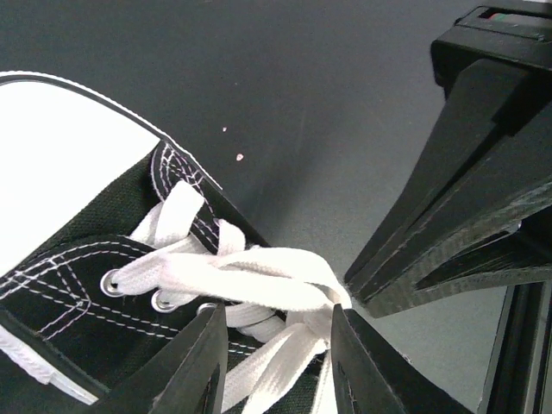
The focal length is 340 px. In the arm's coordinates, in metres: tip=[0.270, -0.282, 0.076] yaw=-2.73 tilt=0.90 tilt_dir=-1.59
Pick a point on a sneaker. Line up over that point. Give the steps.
Sneaker: pixel (147, 302)
Where the gripper would land: (249, 326)
Offset right in the picture: about -0.033 m
Offset up in the picture: about 0.008 m
Picture right, in the arm's axes = (cos(yaw), sin(yaw)) = (cos(-2.73), sin(-2.73)) = (-0.916, -0.400)
Picture up, in the arm's axes = (-sin(yaw), cos(yaw)) = (0.400, -0.916)
Move = offset right * picture right + offset up * picture up = -0.033 * (-0.916, -0.400) + 0.008 * (0.400, -0.916) = (0.033, 0.006) m
Goal = tip + move = (0.270, -0.282) + (0.033, 0.006) = (0.303, -0.276) m
Distance to move = sqrt(0.033^2 + 0.006^2) = 0.034 m
Lined up before the move (within 0.02 m)? 0.034 >= 0.02, so no
